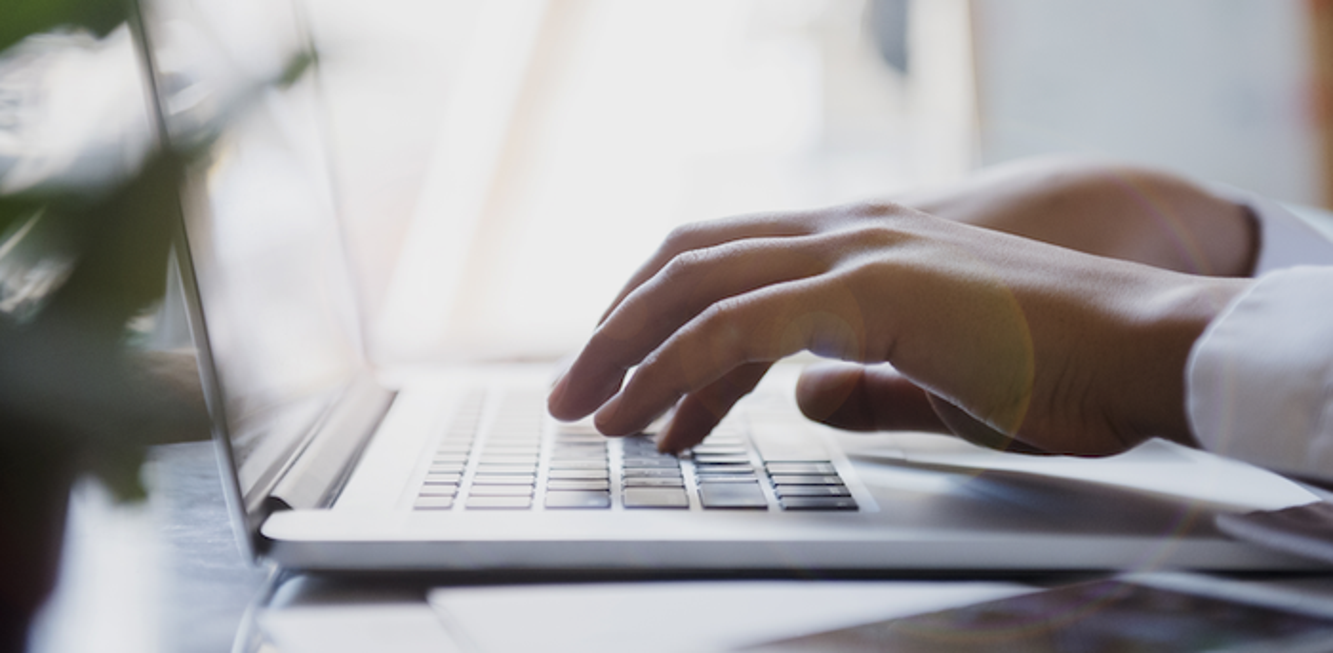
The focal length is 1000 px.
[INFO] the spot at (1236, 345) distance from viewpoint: 21.0 centimetres
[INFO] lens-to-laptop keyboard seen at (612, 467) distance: 25.8 centimetres
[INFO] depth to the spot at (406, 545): 20.5 centimetres
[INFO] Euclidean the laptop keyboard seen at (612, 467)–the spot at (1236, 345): 14.6 centimetres
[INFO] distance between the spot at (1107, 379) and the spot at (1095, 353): 0.6 centimetres
